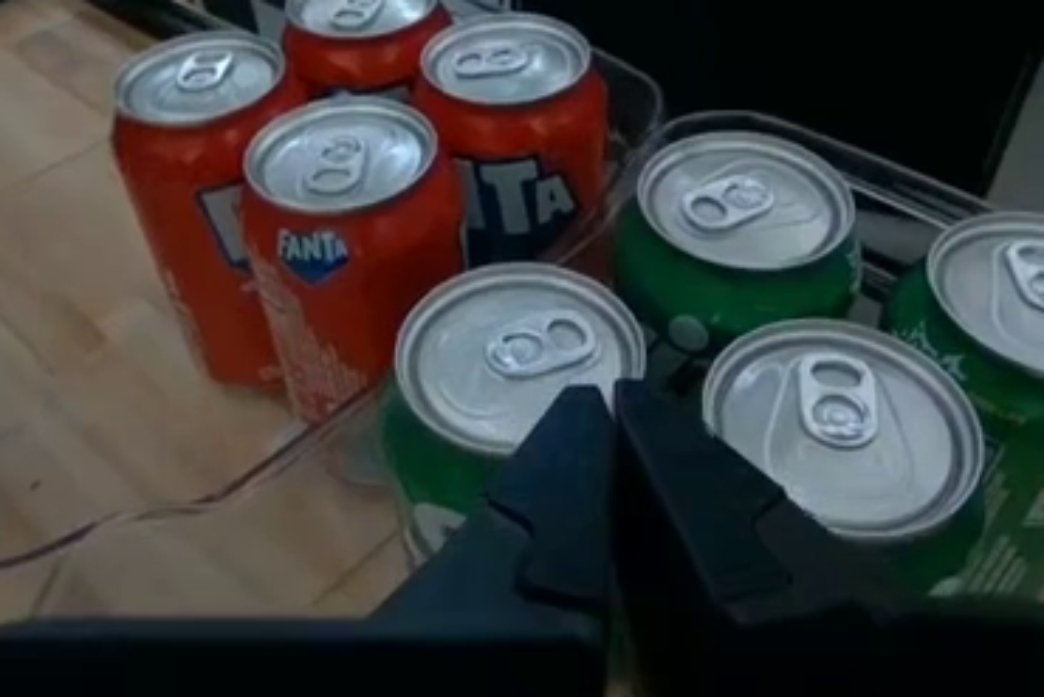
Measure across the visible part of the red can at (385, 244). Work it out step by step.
True size ≈ 5.9 cm
Endpoints: (258, 278), (460, 225)
Size in the image = √((460 − 258)² + (278 − 225)²) = 209 px
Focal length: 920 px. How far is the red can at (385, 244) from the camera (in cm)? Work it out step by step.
Distance from the camera = focal length × true size ÷ size in the image = 920 × 5.9 ÷ 209 = 26.0 cm
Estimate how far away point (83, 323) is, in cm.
39.2
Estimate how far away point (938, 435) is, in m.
0.185
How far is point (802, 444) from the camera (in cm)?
18.4
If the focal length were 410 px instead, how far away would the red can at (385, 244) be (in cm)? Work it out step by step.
Distance from the camera = focal length × true size ÷ size in the image = 410 × 5.9 ÷ 209 = 11.6 cm
